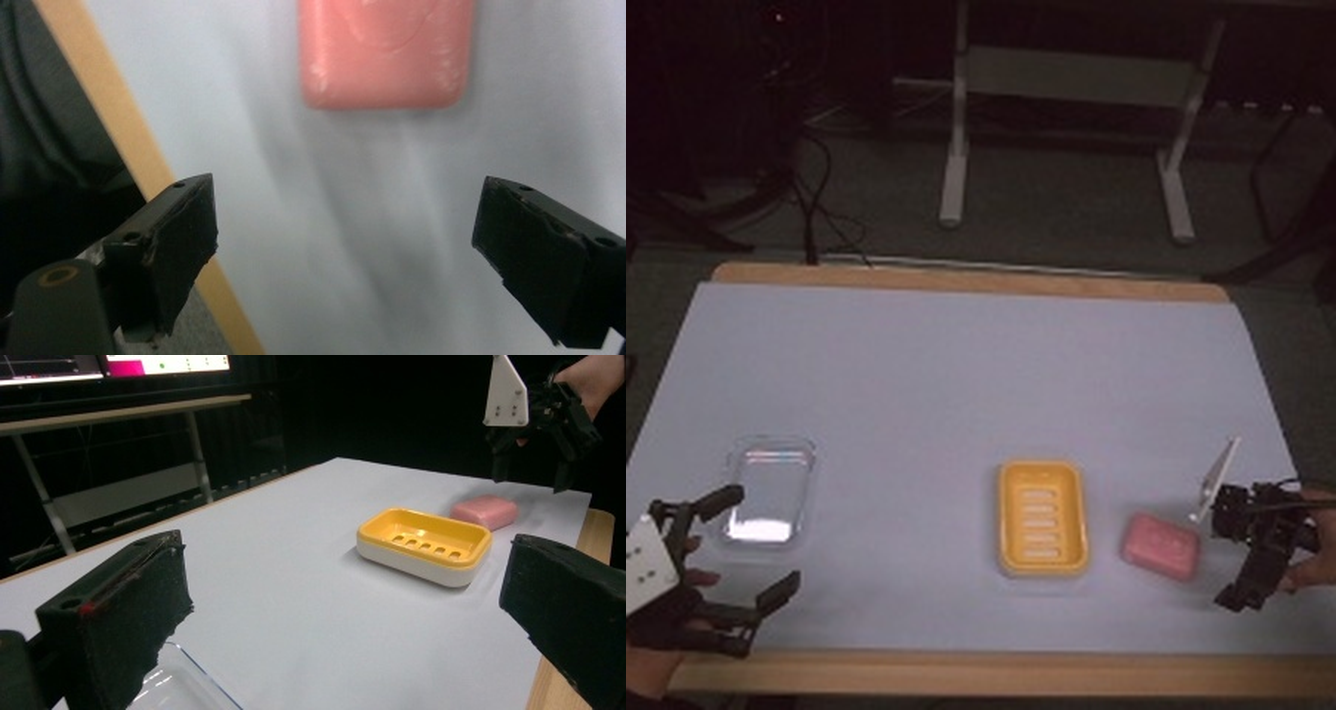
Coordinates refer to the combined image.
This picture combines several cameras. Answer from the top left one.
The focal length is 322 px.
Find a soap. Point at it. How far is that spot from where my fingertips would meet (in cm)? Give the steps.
Where the fingertips would meet: at (337, 195), depth ≈ 11.2 cm
Soap: at (386, 49), depth ≈ 9.6 cm
Ahead = object depth − fingertip depth = 9.6 − 11.2 = -1.6 cm
Right of the fingertips ≈ 1.3 cm
Down from the fingertips ≈ -4.5 cm
Total distance = √(ahead² + right² + down²) = √((-1.6)² + 1.3² + (-4.5)²) = 4.9 cm
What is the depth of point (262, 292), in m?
0.16
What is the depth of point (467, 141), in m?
0.13
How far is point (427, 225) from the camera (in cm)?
14.4
